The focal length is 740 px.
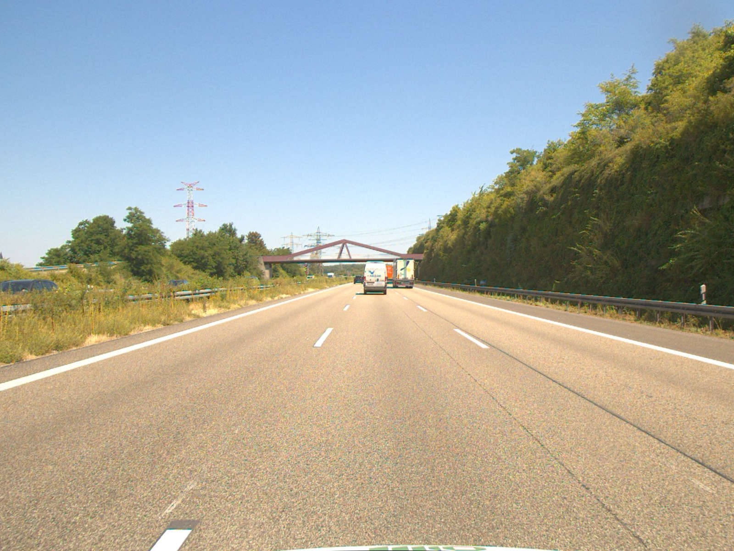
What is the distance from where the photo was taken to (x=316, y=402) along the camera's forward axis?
899cm

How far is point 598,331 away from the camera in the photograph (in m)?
20.6

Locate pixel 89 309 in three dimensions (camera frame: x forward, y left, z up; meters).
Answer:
(19.85, 7.36, -0.85)

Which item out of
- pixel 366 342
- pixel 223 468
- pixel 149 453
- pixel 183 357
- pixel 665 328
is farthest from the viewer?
pixel 665 328

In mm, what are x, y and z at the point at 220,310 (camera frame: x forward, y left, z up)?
(30691, 6008, -1382)

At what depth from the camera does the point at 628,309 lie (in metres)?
30.0

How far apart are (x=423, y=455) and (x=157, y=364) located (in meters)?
7.66

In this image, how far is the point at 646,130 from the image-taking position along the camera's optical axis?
36808mm

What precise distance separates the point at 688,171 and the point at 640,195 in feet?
18.4

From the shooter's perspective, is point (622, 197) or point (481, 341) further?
point (622, 197)

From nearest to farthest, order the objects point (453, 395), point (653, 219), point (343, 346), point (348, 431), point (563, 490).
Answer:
point (563, 490)
point (348, 431)
point (453, 395)
point (343, 346)
point (653, 219)

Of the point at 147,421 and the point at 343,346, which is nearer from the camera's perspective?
the point at 147,421

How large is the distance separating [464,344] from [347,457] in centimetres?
1095

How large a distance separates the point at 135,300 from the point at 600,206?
30.0 m

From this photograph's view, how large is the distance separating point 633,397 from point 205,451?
5689mm

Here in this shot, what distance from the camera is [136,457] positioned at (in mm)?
6283

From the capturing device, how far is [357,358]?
544 inches

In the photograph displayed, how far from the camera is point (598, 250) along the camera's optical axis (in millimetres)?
41077

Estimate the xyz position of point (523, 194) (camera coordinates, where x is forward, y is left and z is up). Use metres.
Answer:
(64.24, -13.68, 6.73)

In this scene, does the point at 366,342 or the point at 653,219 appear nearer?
the point at 366,342

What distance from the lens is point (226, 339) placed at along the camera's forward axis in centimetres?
1789

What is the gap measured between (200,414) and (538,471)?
157 inches

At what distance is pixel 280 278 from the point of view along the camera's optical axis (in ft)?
207
